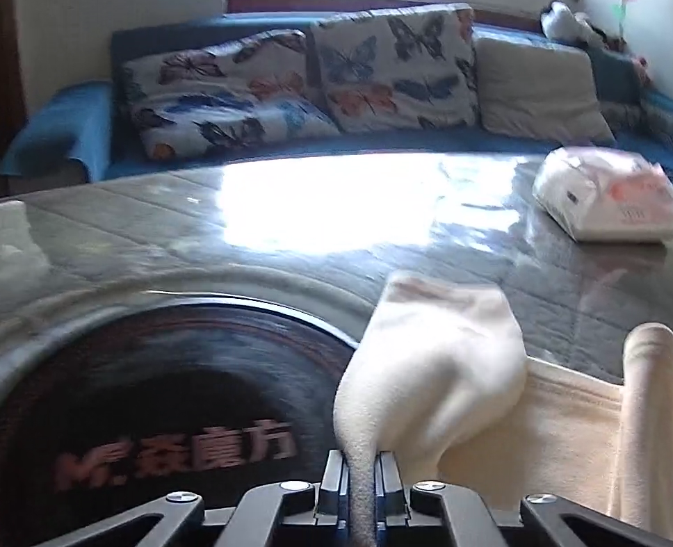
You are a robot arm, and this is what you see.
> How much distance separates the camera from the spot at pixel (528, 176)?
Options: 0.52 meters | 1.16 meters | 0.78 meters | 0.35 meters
0.52 meters
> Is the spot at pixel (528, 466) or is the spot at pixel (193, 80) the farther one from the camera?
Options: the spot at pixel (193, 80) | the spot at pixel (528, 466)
the spot at pixel (193, 80)
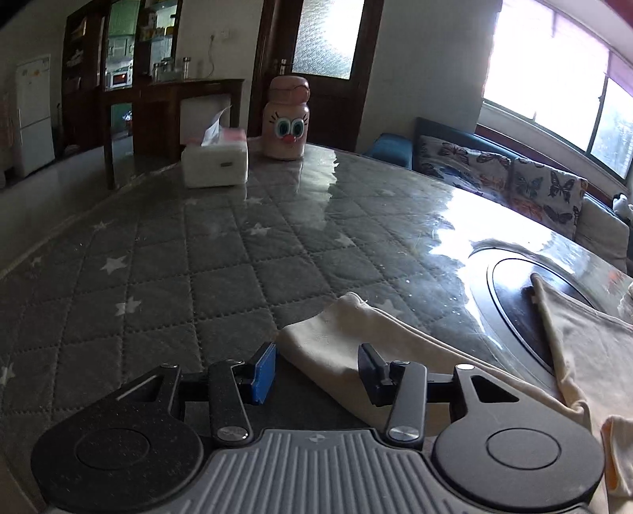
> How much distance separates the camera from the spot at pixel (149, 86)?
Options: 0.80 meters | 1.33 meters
1.33 meters
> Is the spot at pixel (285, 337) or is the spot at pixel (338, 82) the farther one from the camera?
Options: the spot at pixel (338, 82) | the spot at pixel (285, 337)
the spot at pixel (338, 82)
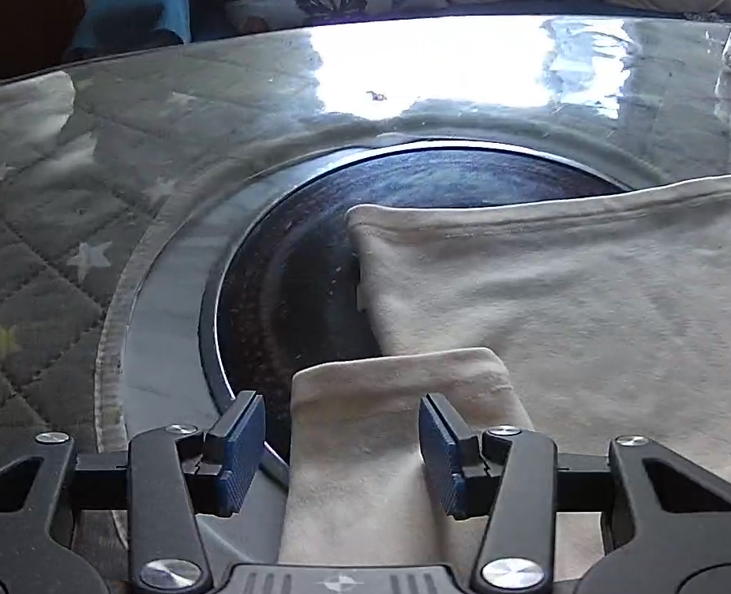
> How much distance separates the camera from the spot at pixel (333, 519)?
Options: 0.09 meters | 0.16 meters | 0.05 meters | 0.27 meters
0.16 meters
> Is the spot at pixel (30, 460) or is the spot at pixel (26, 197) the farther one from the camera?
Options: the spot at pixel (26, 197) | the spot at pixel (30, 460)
the spot at pixel (26, 197)
